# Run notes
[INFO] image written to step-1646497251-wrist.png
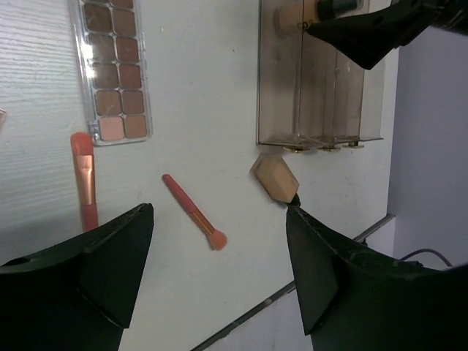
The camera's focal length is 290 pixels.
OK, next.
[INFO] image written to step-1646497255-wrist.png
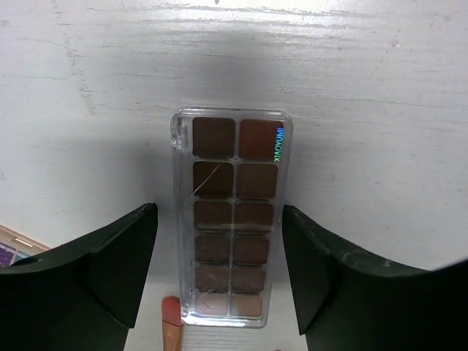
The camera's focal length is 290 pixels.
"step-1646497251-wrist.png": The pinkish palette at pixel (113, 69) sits 0.162 m from the gripper's fingertips.
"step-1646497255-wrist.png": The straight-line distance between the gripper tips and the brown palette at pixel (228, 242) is 0.019 m.
